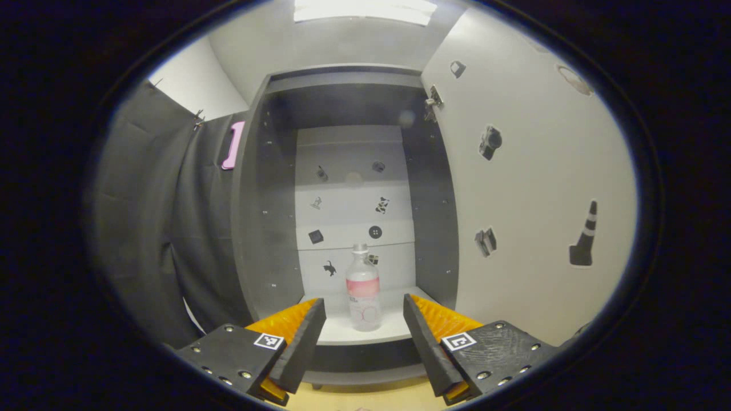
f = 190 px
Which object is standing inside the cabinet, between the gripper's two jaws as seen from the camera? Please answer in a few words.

A clear bottle with a pink label

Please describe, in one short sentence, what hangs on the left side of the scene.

Dark fabric resembling a curtain hangs on the left side of the scene.

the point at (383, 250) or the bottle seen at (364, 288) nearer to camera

the bottle seen at (364, 288)

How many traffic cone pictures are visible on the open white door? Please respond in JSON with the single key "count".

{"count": 1}

